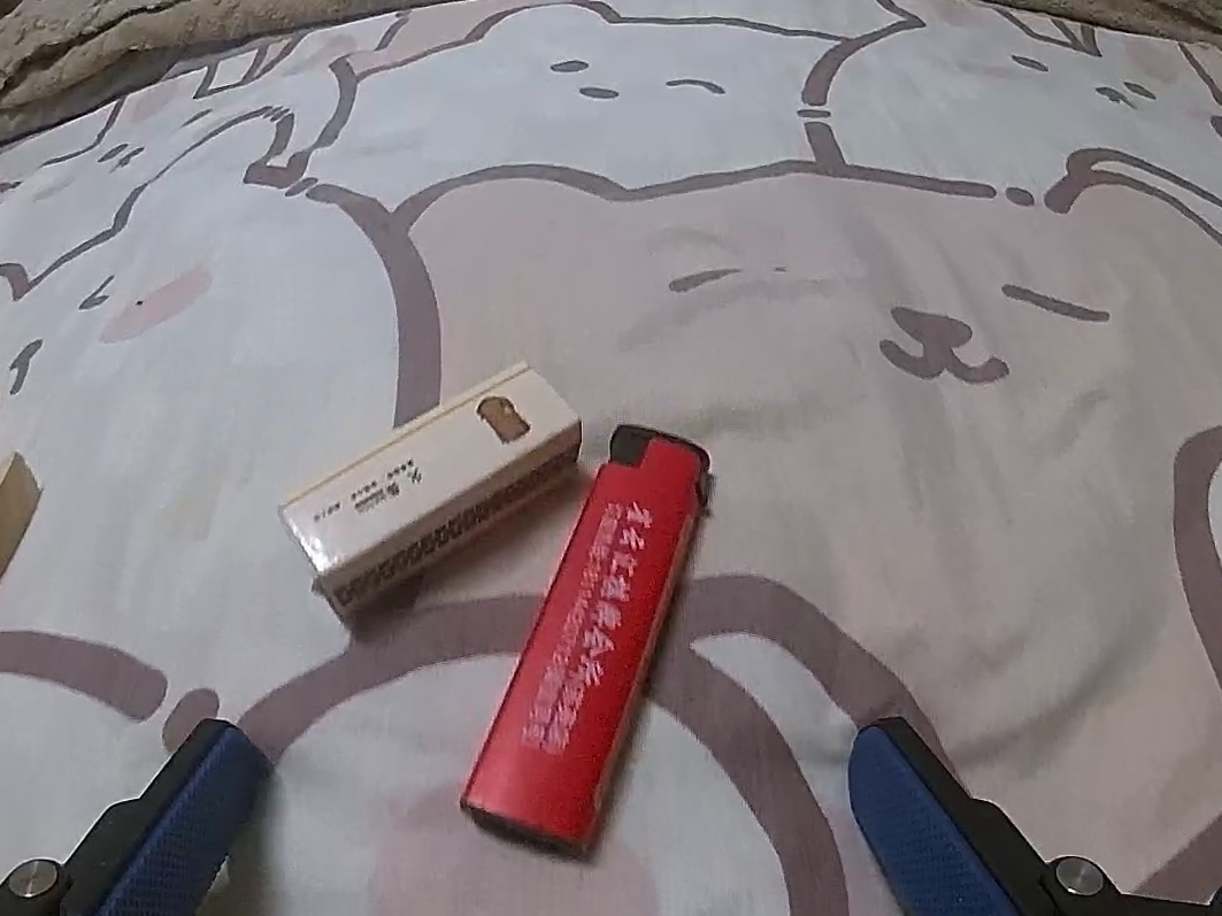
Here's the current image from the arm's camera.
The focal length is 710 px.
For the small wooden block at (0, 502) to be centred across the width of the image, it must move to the right.
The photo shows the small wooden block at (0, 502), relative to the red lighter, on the left.
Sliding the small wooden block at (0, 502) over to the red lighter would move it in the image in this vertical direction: down.
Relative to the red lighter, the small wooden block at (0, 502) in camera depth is farther.
